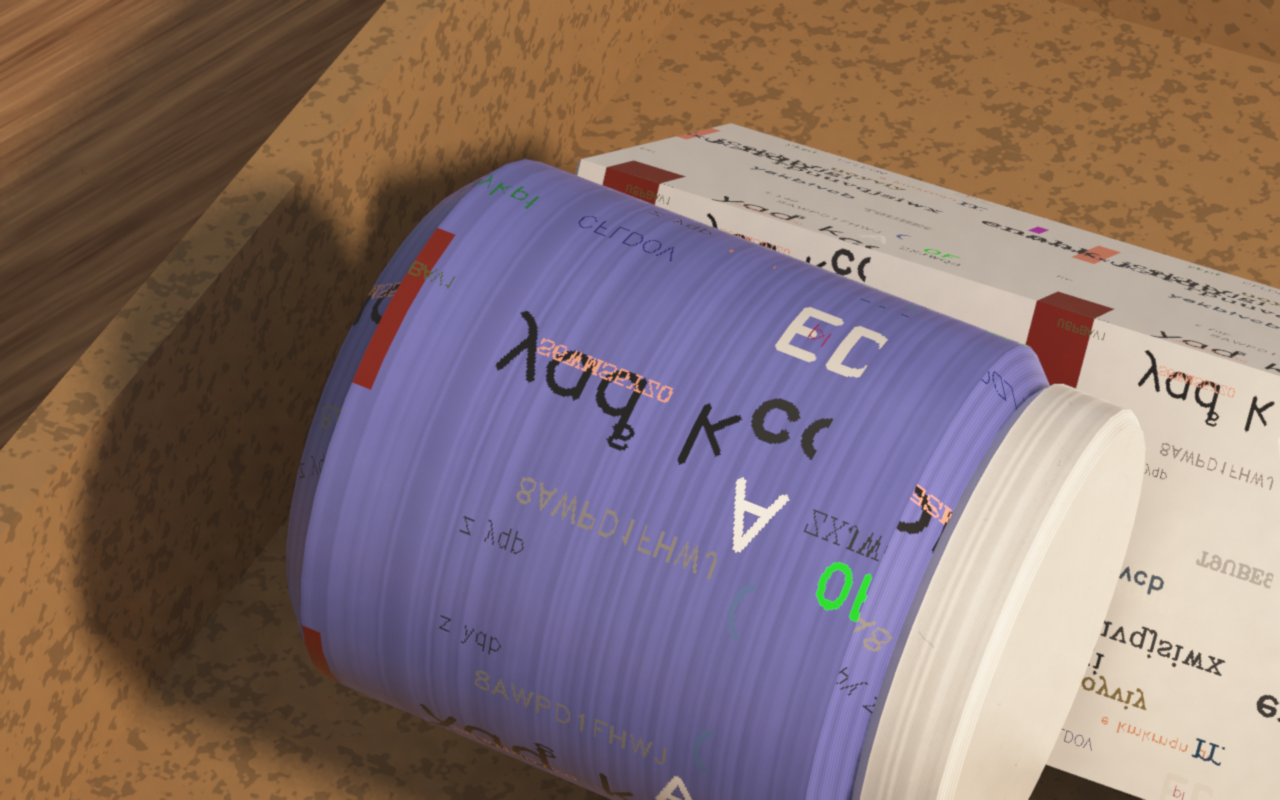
Prompt: How far away from the viewer does the jar seen at 701,511 sit? Measure in centimetres.
Response: Roughly 56.1 cm.

Prompt: How far is the spot at pixel 1170,142 to the jar seen at 701,511? Measure in centimetres.
Response: Roughly 27.5 cm.

Prompt: distance from camera to the spot at pixel 278,611? Measure in centimetres.
Response: Roughly 71.7 cm.

Prompt: Give the 3D distance separating the spot at pixel 1248,169 and the spot at pixel 676,385. Measure in centimetres.
Response: Roughly 26.6 cm.

Prompt: Which is nearer in depth, the spot at pixel 345,182 or the spot at pixel 676,385?
Response: The spot at pixel 676,385.

